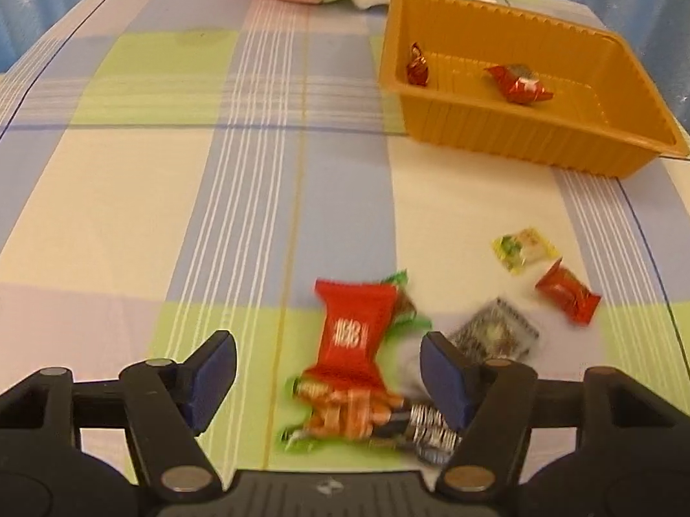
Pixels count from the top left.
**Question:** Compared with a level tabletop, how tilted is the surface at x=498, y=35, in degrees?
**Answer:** roughly 75 deg

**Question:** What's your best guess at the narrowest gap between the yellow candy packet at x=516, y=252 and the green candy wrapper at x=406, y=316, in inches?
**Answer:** roughly 3 inches

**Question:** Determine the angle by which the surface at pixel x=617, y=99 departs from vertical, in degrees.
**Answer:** roughly 14 deg

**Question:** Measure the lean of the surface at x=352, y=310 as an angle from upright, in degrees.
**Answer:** roughly 84 deg

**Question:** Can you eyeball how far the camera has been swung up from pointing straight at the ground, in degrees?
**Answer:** roughly 36 deg

